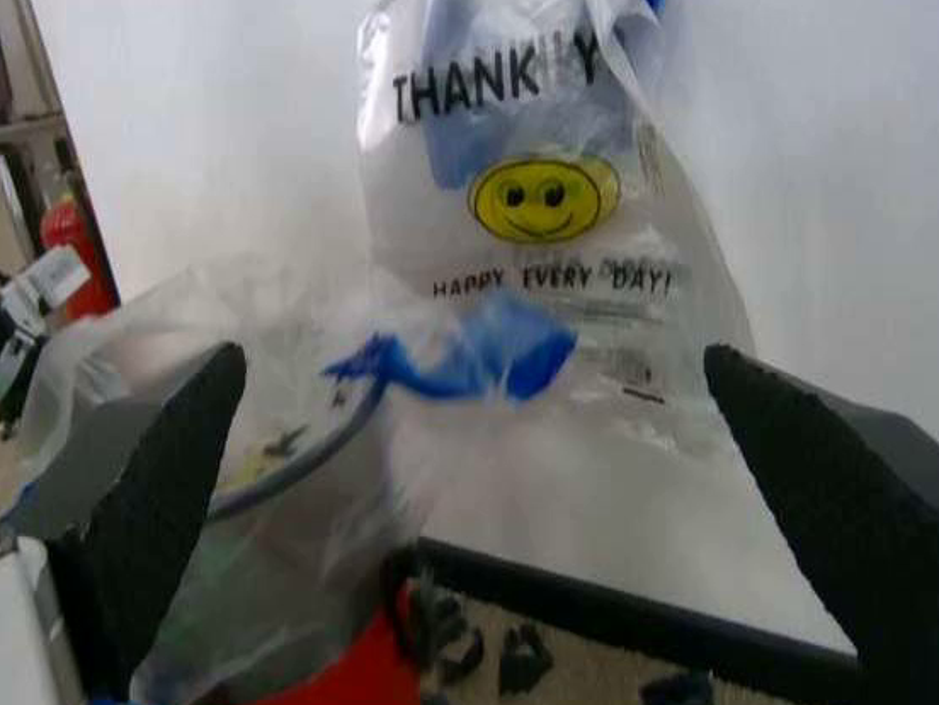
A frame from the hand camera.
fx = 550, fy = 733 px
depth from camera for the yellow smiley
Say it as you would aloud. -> four hundred sixty-seven millimetres
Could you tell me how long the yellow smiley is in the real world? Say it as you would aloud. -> one hundred twenty-three millimetres
